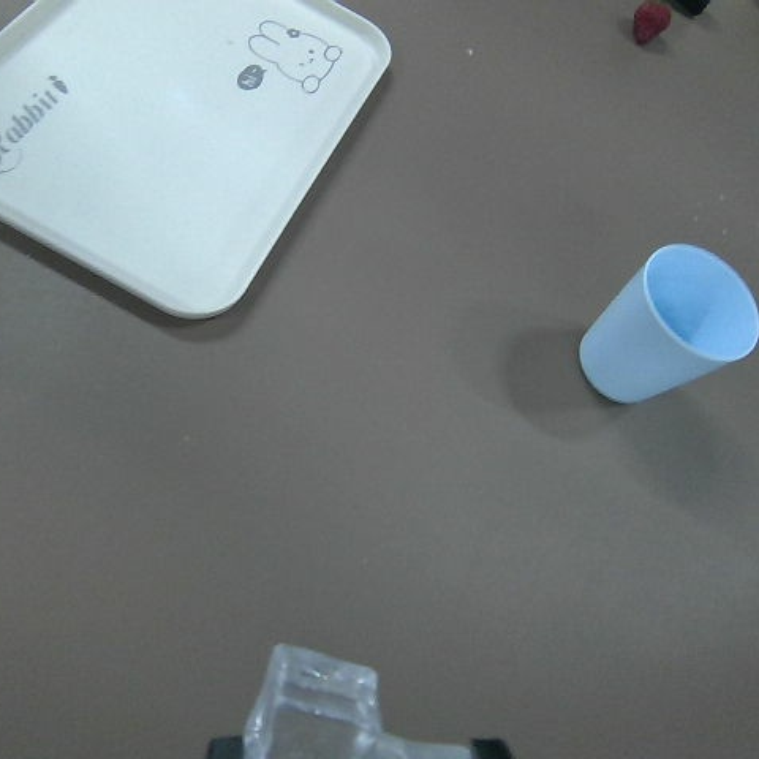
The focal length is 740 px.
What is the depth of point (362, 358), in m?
0.446
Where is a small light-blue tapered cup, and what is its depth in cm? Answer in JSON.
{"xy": [655, 354], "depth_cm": 42.4}
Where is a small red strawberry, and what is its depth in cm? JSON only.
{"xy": [644, 24], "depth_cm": 66.2}
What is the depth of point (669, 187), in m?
0.593
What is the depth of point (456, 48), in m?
0.600
